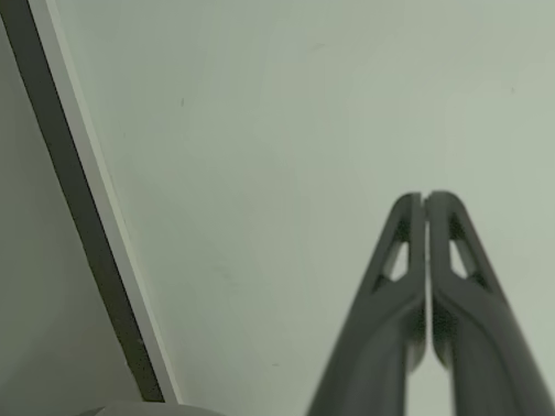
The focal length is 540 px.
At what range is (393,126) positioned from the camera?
0.67 metres

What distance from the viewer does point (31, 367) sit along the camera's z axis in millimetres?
809

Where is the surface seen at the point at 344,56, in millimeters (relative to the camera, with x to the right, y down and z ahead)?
(79, -181, 635)

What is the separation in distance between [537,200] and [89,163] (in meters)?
0.60

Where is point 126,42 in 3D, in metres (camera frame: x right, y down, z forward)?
(-0.177, -0.201, 0.695)

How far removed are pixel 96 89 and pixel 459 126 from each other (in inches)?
18.18

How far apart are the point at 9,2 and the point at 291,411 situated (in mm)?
761

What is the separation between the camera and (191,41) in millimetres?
674

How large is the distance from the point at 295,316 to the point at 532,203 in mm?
410

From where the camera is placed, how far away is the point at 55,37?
27.68 inches

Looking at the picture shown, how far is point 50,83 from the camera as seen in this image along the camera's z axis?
74.3 centimetres

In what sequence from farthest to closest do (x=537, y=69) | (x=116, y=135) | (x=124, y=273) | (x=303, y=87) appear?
(x=124, y=273)
(x=116, y=135)
(x=303, y=87)
(x=537, y=69)

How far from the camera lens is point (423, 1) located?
577 millimetres

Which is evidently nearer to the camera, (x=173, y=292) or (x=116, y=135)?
(x=116, y=135)

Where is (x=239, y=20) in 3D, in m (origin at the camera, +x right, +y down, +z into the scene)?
(-0.043, -0.220, 0.644)

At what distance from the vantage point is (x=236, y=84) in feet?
2.27

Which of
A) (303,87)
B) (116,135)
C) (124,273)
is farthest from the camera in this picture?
(124,273)

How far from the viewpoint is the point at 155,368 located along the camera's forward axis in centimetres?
99.9

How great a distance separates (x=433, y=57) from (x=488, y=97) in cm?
8.5

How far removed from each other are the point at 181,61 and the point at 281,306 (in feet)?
1.32

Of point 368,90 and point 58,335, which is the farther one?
point 58,335

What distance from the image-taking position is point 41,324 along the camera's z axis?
0.82m

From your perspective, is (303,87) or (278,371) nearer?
(303,87)
